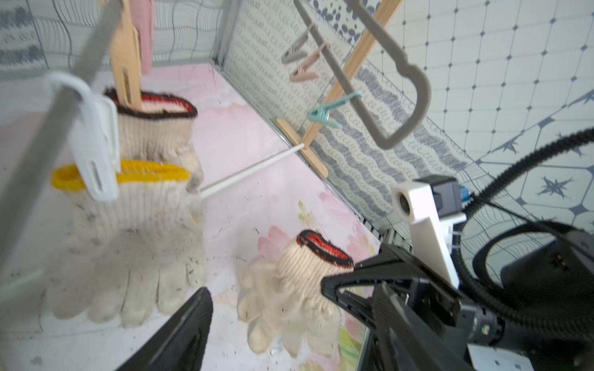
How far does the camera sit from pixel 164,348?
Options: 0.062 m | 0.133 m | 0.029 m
0.062 m
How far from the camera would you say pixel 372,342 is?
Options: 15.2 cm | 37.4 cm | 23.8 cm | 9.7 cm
37.4 cm
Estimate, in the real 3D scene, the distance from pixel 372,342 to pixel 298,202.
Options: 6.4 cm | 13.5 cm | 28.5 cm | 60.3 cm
28.5 cm
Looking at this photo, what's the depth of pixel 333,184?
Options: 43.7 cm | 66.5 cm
66.5 cm
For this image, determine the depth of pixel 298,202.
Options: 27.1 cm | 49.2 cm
49.2 cm
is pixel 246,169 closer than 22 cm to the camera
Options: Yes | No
No
